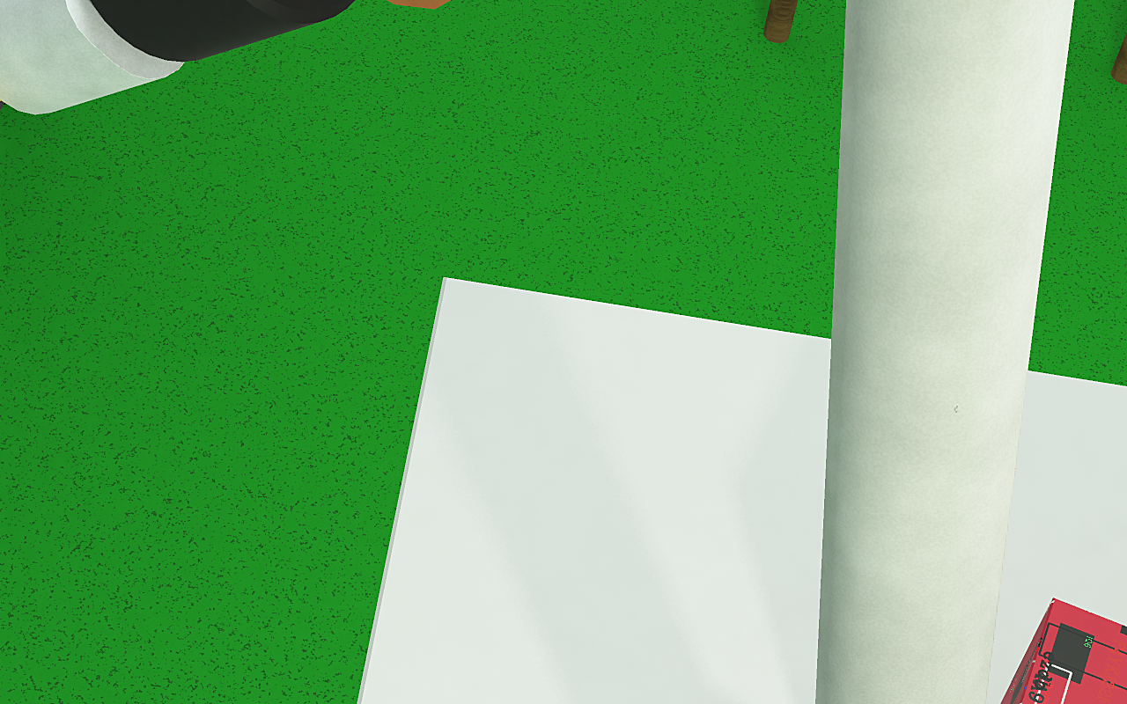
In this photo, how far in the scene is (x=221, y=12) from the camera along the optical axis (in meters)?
0.620

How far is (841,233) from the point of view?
1.704 ft

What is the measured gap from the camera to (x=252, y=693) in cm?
175.0

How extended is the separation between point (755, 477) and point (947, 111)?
61.0 centimetres

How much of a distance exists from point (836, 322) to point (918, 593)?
83 millimetres

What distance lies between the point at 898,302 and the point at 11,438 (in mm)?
1486

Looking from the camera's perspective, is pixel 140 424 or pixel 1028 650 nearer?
pixel 1028 650

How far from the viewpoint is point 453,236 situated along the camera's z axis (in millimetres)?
2104

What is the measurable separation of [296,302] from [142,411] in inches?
7.38

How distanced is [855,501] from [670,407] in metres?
0.530

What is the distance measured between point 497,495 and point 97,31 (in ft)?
1.452

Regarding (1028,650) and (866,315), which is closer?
(866,315)

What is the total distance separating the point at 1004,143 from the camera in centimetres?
47.7

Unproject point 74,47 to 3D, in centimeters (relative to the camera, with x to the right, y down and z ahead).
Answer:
(-14.4, -9.0, 65.0)

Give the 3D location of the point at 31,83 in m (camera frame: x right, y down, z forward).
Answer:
(-0.164, -0.083, 0.676)

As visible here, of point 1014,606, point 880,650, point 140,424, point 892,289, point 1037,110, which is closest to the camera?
point 1037,110

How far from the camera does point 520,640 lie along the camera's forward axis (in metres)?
0.992

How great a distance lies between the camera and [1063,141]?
229.4cm

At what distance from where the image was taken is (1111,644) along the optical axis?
2.682ft

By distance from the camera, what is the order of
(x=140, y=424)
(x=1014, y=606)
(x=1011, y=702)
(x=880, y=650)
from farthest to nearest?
1. (x=140, y=424)
2. (x=1014, y=606)
3. (x=1011, y=702)
4. (x=880, y=650)

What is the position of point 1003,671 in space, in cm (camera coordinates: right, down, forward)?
(20.2, 14.7, 101.1)

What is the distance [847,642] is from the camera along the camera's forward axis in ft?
1.969

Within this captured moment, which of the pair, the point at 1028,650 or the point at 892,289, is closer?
the point at 892,289
